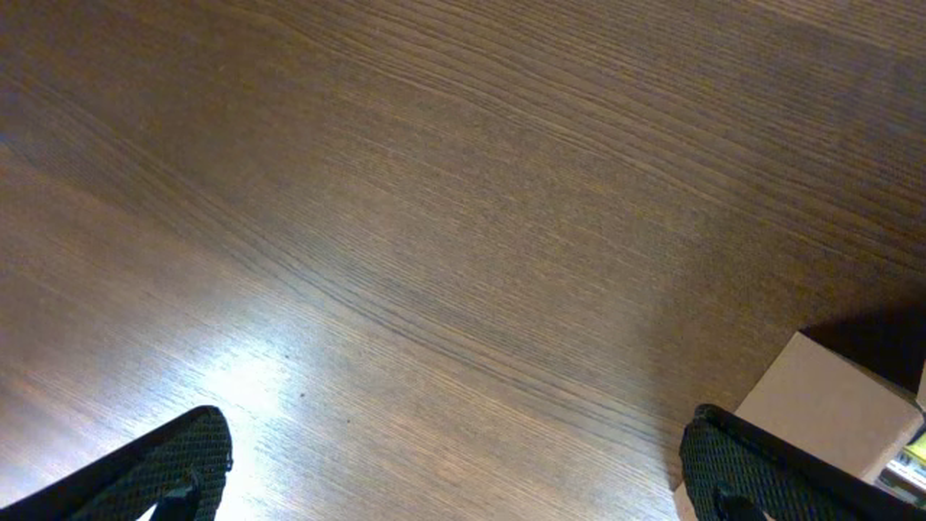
1. Check the distance from my fingertips to the box at (x=821, y=403). Measure in cm.
22.4 cm
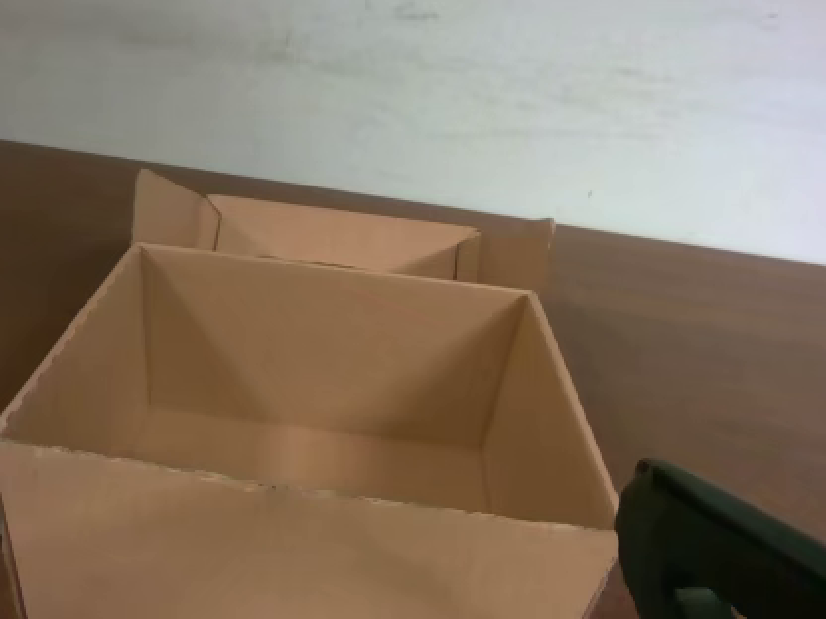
2. Check the distance from my fingertips to the box at (x=288, y=439). Measure in cm.
25.4 cm
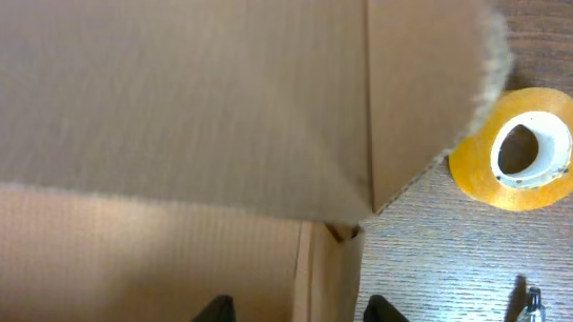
3. Check the distance from my fingertips to the box at (x=182, y=217). Measure in cm.
9.3 cm
